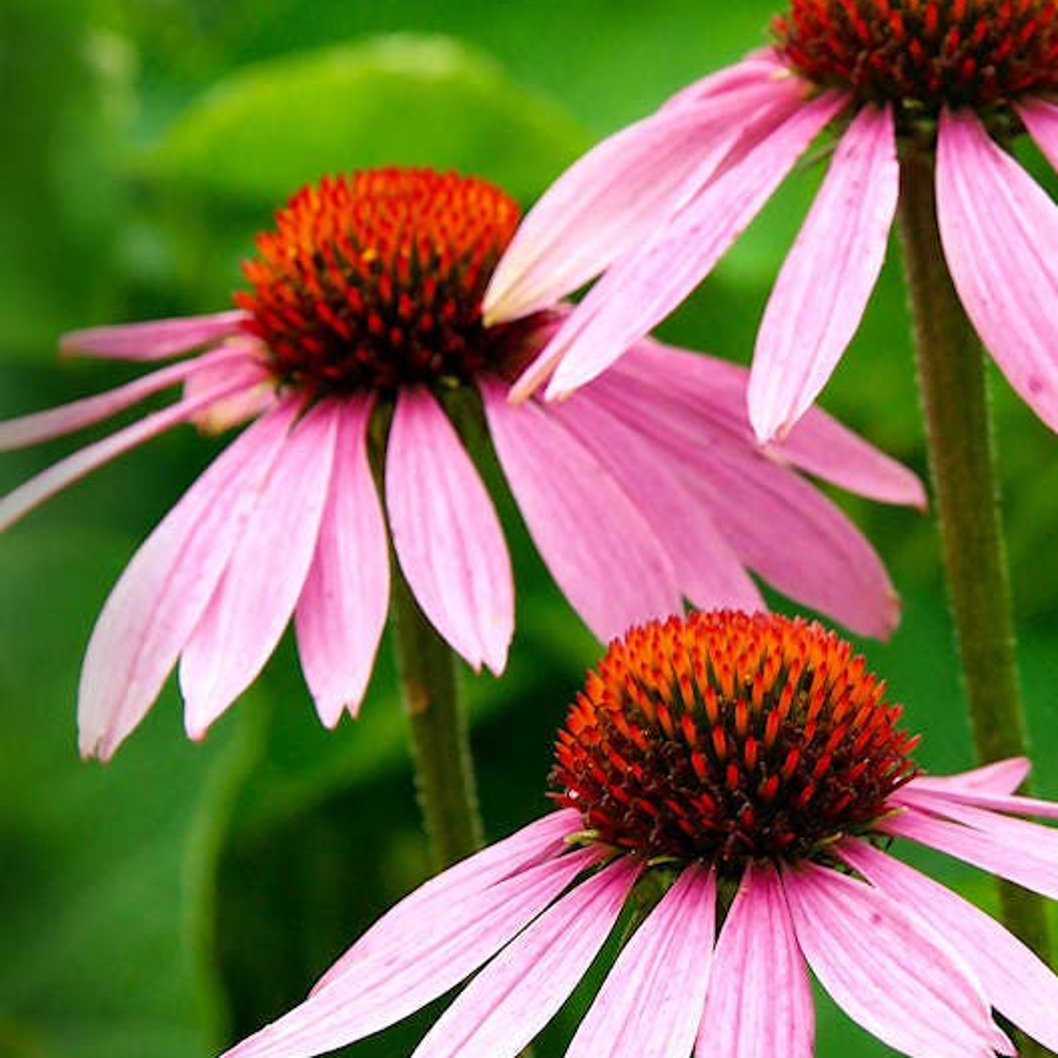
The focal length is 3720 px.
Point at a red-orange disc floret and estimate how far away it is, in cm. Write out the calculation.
Location: (732, 742)
Edge pixels: (560, 750), (912, 738)
Apparent span = sqrt((912 - 560)^2 + (750 - 738)^2) = 352 px
Actual span: about 3.2 cm
Distance from the camera = focal length * actual span / apparent span = 3720 * 3.2 / 352 = 33.8 cm
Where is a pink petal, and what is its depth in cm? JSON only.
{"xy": [403, 970], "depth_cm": 31.7}
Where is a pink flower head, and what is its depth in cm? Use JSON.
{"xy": [732, 916], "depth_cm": 31.8}
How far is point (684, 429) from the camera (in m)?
0.378
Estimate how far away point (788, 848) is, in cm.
33.1
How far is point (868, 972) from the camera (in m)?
0.305
